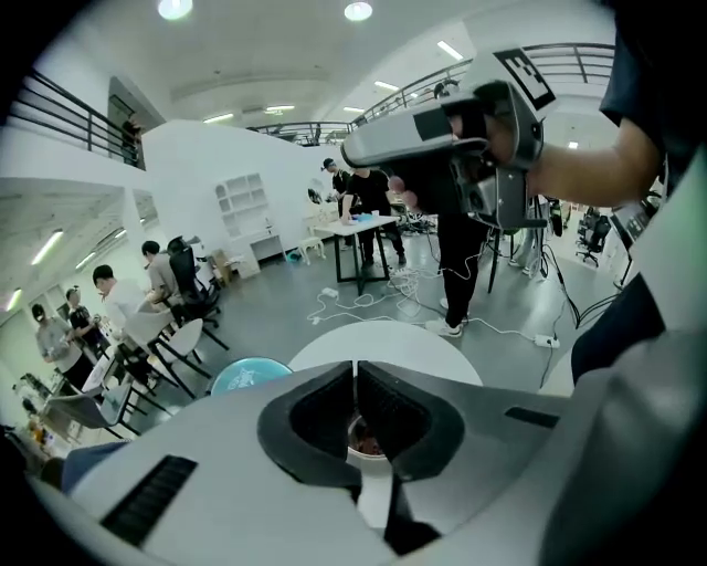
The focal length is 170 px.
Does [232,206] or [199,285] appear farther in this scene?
[232,206]

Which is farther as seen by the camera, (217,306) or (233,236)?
(233,236)

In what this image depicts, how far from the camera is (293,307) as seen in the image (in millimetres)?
2135

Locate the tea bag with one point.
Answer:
(365, 443)

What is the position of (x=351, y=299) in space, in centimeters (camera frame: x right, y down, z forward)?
(-2.9, 22.5, 207.1)

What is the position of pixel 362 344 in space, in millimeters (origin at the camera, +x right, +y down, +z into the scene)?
(26, 191, 485)

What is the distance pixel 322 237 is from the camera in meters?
4.542

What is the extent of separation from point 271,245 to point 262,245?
21.8 centimetres

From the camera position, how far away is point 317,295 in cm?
229.7

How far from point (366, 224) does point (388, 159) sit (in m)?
1.590

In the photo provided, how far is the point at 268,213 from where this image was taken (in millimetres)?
3503

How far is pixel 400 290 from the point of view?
2.001 m

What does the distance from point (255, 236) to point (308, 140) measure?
457.3cm

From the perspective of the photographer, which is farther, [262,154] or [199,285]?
[262,154]

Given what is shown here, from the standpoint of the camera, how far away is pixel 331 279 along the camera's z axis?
2660 mm

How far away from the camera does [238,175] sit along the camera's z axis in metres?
2.893

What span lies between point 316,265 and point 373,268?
123.2 cm

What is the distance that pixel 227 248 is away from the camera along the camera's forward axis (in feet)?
10.732
